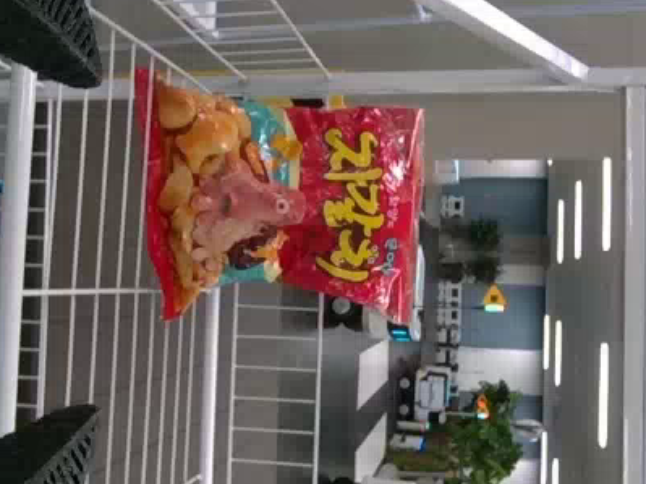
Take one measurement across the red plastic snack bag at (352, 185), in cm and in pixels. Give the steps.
Physical size ~ 14.8 cm
Edge pixels: (348, 298), (355, 109)
Apparent size = sqrt((355 - 348)**2 + (298 - 109)**2) = 189 px
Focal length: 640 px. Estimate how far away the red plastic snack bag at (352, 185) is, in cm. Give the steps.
Depth = focal length * physical size / apparent size = 640 * 14.8 / 189 = 50.1 cm
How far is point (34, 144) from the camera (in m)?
0.620
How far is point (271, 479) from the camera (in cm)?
128.3
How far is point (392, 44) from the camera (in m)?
1.589
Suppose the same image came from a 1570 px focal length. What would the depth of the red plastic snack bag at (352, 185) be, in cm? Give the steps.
Depth = focal length * physical size / apparent size = 1570 * 14.8 / 189 = 122.9 cm
